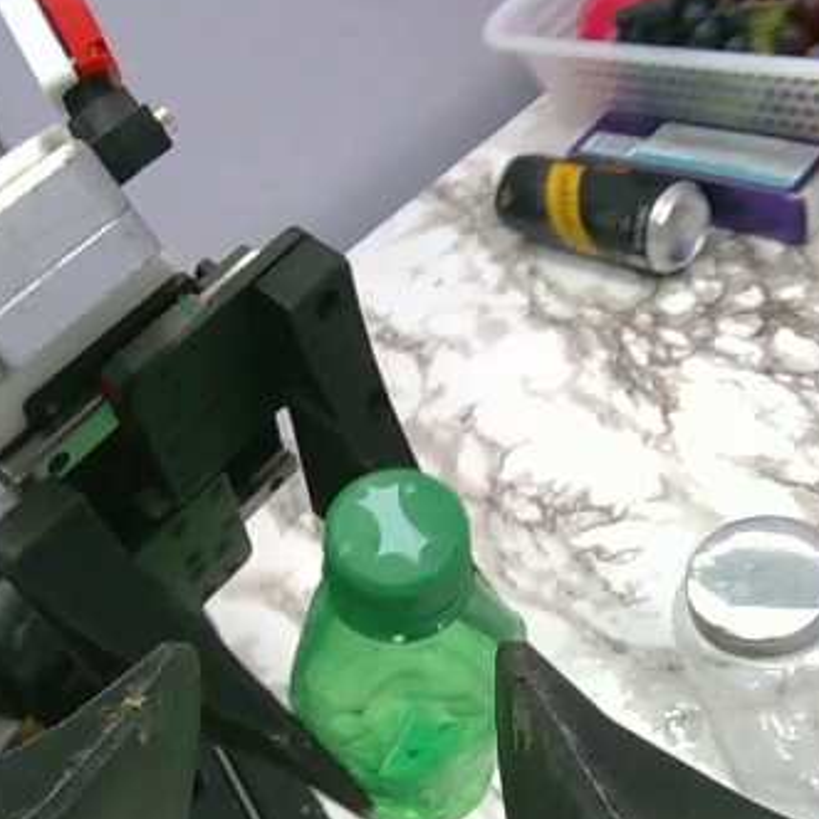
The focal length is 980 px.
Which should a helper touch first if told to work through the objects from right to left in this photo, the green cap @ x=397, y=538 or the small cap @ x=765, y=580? The small cap.
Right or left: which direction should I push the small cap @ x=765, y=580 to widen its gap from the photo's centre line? Right.
